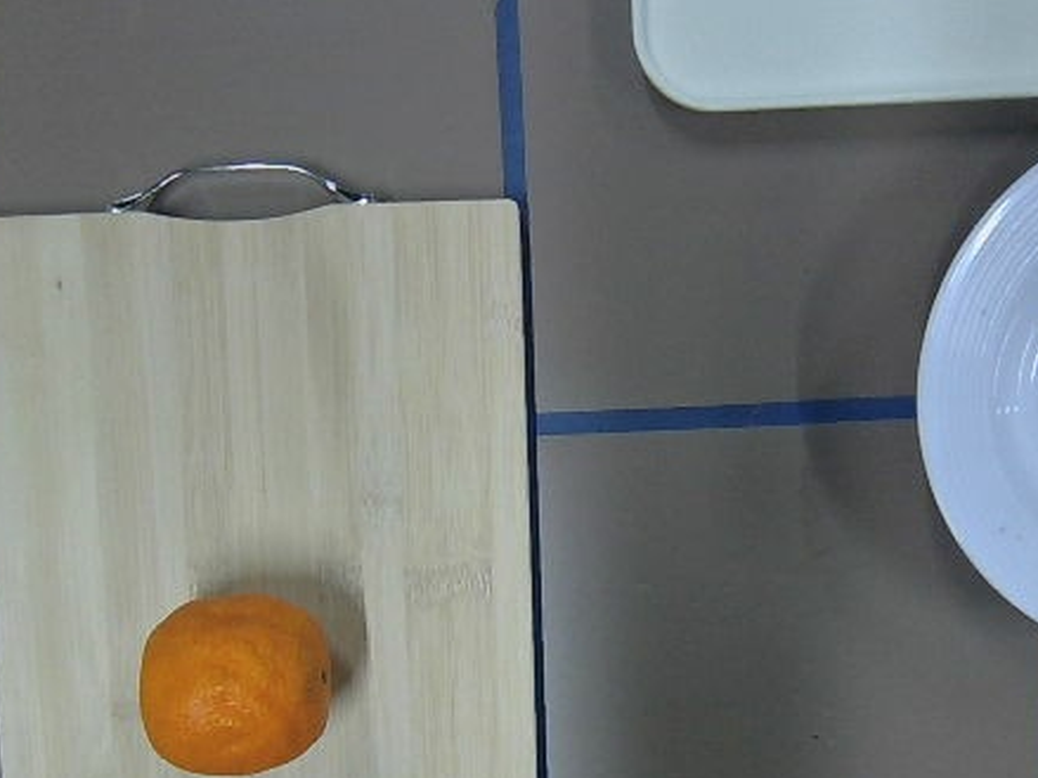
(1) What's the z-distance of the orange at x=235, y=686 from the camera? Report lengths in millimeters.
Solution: 424 mm
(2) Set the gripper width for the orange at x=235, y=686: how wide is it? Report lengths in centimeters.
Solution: 7.5 cm
